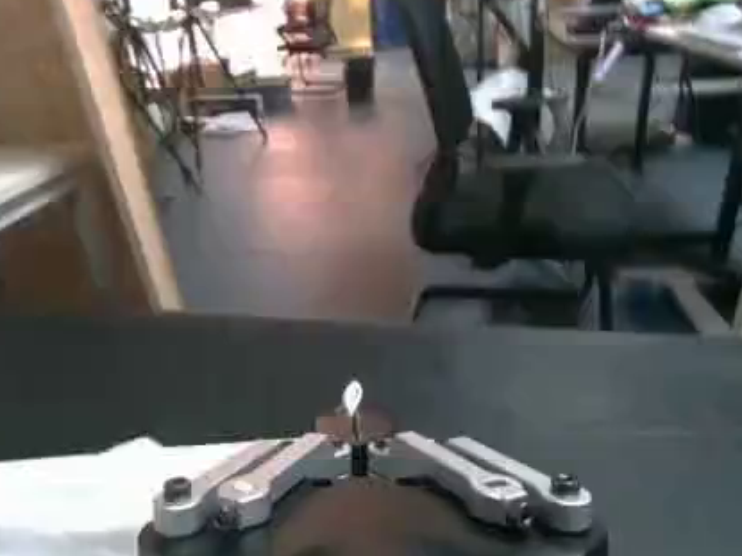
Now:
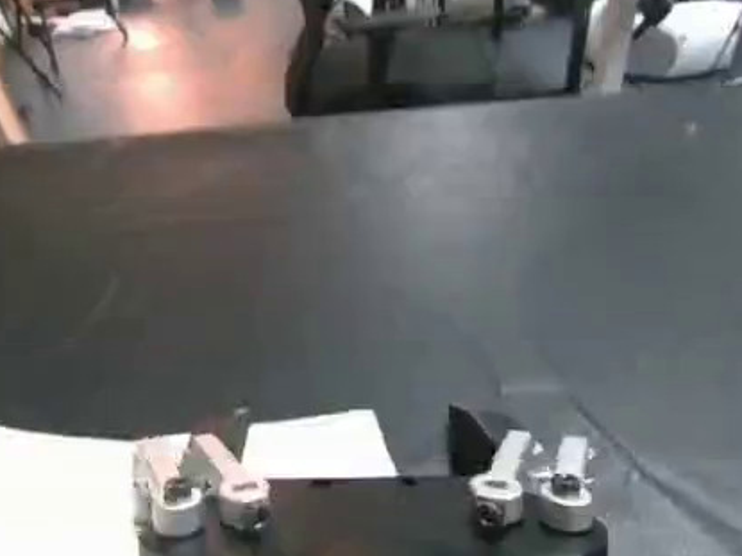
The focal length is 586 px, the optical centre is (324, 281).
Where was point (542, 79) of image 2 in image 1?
[687, 214]
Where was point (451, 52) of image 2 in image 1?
[592, 195]
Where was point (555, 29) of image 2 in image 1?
[702, 161]
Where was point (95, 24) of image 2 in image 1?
[240, 124]
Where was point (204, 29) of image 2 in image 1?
[339, 137]
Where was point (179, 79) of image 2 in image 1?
[311, 185]
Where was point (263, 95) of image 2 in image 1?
[390, 207]
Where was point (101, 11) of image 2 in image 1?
[246, 113]
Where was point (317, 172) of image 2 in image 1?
[454, 418]
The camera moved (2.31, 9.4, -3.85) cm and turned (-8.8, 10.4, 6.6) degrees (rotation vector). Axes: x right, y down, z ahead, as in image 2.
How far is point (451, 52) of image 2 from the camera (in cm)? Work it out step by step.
Match in image 1: (592, 195)
Lens distortion: small
With the camera's turn undone = (592, 195) rotated by (8.8, -10.4, -6.6) degrees = (463, 85)
Disparity in y = 85 − 52 = 33 px
Pixels from centre = 85 − 281 = -196 px
Depth = (focal length × move down − pixels from centre × move ahead) / disparity = (586 × 9.4 − (-196) × (-3.85)) / 33 = (5508.4 − 754.6) / 33 = 4753.8 / 33 = 144.1 cm
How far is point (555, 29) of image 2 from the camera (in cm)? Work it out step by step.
Match in image 1: (702, 161)
Lens distortion: small
With the camera's turn undone = (702, 161) rotated by (8.8, -10.4, -6.6) degrees = (560, 44)
Disparity in y = 44 − 29 = 15 px
Pixels from centre = 44 − 281 = -237 px
Depth = (focal length × move down − pixels from centre × move ahead) / disparity = (586 × 9.4 − (-237) × (-3.85)) / 15 = (5508.4 − 912.45) / 15 = 4595.95 / 15 = 306.4 cm
